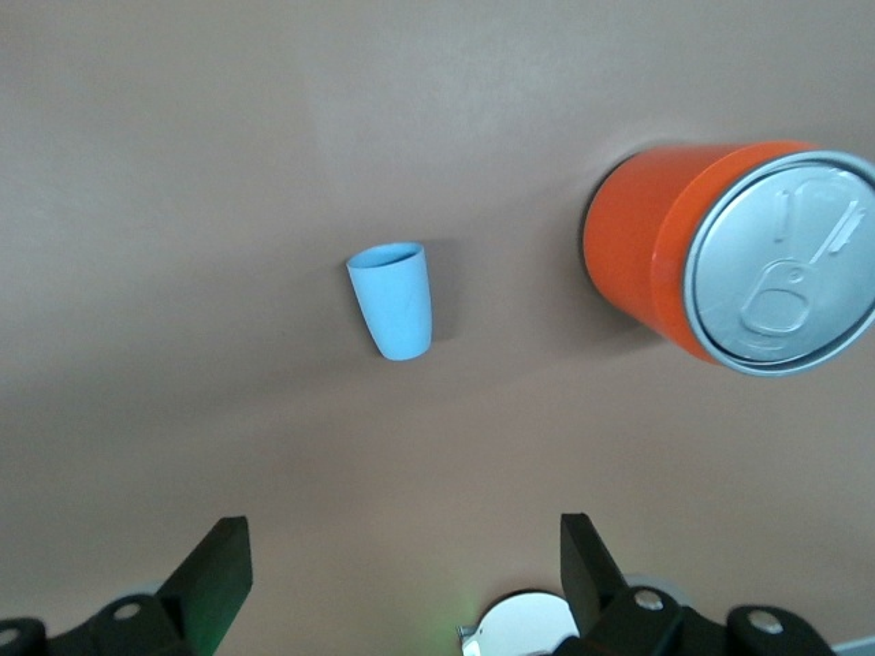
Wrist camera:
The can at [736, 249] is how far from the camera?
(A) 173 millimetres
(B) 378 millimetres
(B) 378 millimetres

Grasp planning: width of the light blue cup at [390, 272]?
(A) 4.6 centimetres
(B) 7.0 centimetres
(B) 7.0 centimetres

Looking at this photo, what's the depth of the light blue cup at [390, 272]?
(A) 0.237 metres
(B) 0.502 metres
(B) 0.502 metres

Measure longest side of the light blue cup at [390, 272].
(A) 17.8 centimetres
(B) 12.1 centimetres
(B) 12.1 centimetres

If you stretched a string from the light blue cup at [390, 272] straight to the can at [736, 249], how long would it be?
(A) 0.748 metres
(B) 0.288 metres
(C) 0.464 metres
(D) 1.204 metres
(B) 0.288 metres

